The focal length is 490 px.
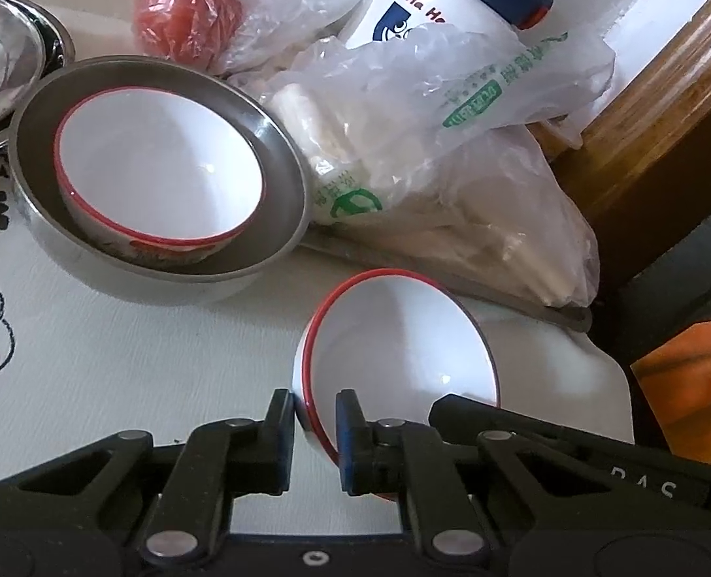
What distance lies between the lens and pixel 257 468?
9.4 cm

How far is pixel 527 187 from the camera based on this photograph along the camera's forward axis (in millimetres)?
289

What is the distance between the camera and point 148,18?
0.24 m

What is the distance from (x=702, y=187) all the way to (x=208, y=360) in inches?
20.99

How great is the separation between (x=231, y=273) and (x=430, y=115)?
12.4 cm

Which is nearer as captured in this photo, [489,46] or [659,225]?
[489,46]

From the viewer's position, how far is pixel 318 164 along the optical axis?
0.696 feet

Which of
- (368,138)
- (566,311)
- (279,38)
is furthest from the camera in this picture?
(566,311)

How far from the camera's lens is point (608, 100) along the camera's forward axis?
0.42 meters

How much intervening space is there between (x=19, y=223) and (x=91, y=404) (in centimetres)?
8.6

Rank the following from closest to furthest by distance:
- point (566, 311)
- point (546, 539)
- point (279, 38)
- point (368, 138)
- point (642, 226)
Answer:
point (546, 539) < point (368, 138) < point (279, 38) < point (566, 311) < point (642, 226)

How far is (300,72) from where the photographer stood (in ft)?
0.77

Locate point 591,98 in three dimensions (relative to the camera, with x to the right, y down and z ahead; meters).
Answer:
(0.136, -0.107, 0.240)

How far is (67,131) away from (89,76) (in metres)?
0.04

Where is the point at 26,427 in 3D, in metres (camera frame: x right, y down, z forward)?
(-0.110, 0.048, 0.133)

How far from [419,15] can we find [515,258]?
16.6cm

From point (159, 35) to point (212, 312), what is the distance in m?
0.17

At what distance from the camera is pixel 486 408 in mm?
169

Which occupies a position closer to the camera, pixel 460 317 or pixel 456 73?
pixel 460 317

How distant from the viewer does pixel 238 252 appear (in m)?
0.17

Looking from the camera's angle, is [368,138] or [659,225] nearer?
[368,138]

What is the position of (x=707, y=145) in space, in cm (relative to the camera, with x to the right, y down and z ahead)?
(35.0, -13.8, 37.3)

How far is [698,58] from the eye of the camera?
325mm
